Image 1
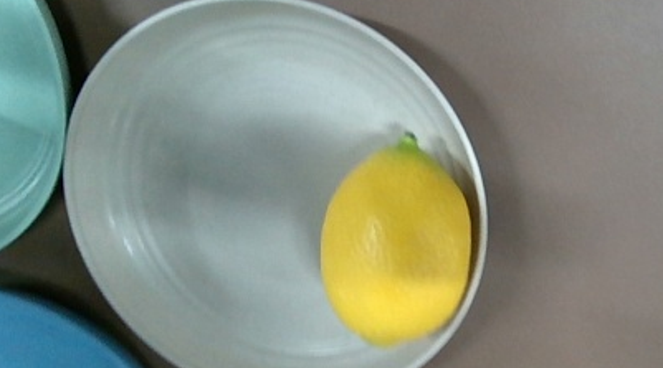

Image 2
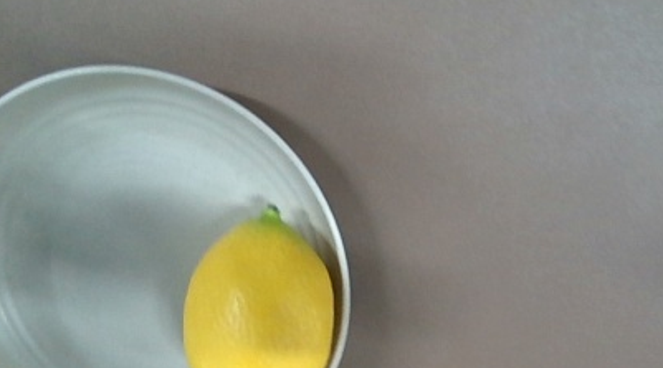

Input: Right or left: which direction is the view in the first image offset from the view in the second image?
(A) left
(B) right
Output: (A) left
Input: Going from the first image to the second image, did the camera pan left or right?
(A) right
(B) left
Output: (A) right
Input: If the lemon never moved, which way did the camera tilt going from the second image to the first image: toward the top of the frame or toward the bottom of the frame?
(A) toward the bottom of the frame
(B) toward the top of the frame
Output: (A) toward the bottom of the frame
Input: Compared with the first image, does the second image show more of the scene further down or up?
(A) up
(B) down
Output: (A) up
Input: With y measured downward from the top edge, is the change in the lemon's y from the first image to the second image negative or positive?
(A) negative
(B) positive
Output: (B) positive
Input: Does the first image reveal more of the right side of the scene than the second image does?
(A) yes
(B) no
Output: (B) no
